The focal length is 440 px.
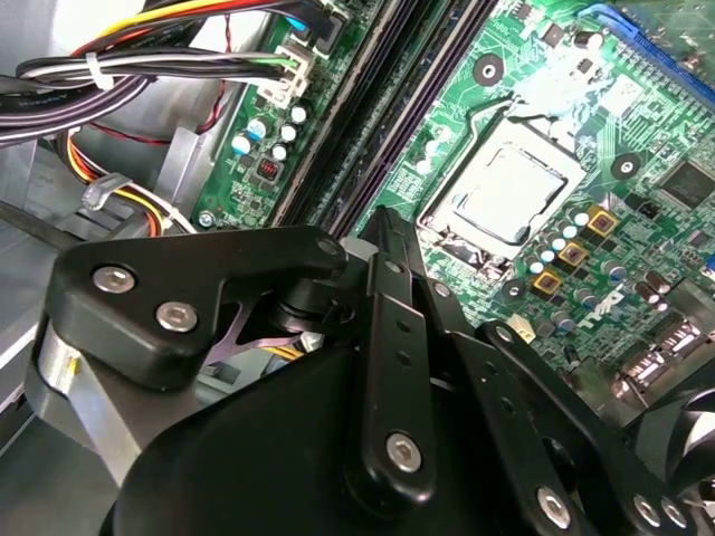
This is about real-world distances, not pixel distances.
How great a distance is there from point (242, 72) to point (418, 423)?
0.121m

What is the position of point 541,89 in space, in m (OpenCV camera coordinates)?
(0.075, -0.071, 0.177)

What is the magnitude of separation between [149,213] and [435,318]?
13.9 centimetres

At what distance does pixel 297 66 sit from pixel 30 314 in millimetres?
116

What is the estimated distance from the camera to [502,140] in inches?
7.25

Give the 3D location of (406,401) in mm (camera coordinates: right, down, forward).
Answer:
(8, 22, 72)

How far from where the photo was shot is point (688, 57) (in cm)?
14.8

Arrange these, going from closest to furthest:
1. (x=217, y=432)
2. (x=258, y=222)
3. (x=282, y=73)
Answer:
(x=217, y=432), (x=282, y=73), (x=258, y=222)

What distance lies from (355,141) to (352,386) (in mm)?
127

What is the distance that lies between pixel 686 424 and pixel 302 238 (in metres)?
0.188

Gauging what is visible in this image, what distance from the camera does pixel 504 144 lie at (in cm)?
18.5

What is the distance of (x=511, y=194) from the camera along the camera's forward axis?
19.4 cm

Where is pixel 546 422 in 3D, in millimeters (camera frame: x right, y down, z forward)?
(43, 35, 98)

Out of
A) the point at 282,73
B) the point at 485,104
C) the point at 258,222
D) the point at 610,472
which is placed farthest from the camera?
the point at 258,222

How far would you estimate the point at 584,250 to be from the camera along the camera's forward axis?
20.4 centimetres

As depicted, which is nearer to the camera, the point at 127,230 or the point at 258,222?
the point at 127,230

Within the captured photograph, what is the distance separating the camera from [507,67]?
17.3 centimetres

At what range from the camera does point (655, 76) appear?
0.173 m

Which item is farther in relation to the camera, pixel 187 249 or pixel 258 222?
pixel 258 222

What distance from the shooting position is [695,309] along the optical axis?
0.207 m

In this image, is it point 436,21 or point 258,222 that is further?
point 258,222

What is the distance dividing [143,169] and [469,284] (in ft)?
0.561

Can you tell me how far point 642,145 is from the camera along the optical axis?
18.6 centimetres
